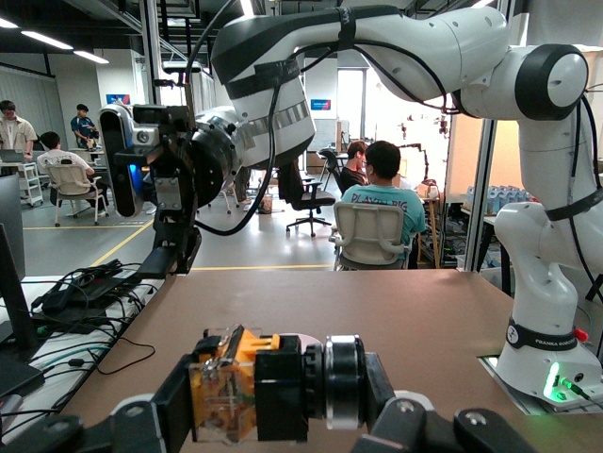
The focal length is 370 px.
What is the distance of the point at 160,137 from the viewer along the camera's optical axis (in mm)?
338

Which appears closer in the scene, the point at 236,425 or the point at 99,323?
the point at 236,425

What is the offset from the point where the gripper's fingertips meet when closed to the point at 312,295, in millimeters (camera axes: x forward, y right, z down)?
(1107, 37, 164)

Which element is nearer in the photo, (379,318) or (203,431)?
(203,431)

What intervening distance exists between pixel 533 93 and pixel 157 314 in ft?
3.62

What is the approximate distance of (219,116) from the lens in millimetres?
419

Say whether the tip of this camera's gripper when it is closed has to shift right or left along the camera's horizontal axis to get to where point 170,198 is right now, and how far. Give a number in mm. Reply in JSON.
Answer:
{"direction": "left", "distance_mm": 124}

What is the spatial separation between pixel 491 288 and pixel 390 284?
0.36m

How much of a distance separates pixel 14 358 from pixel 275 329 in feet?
2.09

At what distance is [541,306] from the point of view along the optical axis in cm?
73.7

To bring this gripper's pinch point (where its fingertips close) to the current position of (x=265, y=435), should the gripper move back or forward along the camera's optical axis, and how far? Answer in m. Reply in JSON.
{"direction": "back", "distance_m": 0.030}

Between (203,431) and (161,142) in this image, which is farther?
(161,142)

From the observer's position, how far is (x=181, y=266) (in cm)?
39.5

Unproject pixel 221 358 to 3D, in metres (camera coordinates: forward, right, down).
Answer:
(0.135, -0.031, 0.047)

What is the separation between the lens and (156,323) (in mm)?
1086

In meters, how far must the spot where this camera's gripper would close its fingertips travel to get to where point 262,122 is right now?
0.32

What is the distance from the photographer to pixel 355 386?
133 millimetres

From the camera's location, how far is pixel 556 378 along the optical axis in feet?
2.44

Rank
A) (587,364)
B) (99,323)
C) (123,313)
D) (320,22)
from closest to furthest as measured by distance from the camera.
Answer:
(320,22)
(587,364)
(99,323)
(123,313)

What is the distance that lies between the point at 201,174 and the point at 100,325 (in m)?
0.86

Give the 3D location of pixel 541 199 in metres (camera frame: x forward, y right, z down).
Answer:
(0.630, 0.411, -0.054)

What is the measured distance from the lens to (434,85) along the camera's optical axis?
1.522 feet

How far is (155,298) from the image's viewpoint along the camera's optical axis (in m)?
1.25

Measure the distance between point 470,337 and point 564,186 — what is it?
1.835 feet

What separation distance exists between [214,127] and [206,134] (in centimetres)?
1.8

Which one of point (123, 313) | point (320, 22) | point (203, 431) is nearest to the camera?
point (203, 431)

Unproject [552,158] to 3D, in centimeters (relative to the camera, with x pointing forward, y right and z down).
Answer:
(57.7, 39.6, -11.6)
